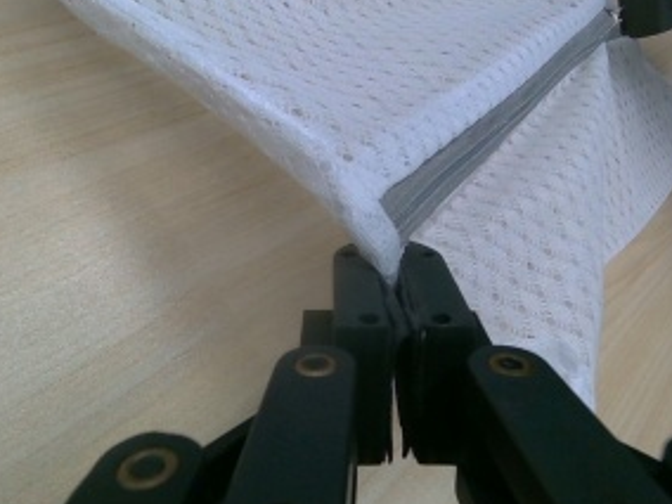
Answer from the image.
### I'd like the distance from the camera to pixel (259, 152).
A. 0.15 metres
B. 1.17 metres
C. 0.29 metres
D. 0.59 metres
A.

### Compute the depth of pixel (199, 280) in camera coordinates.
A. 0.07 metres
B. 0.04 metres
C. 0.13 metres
C.

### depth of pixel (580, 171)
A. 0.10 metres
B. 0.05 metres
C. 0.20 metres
C.

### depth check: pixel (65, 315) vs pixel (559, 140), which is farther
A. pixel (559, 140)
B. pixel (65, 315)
A.

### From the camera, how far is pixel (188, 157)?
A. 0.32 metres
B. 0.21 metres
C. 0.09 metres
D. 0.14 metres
D.

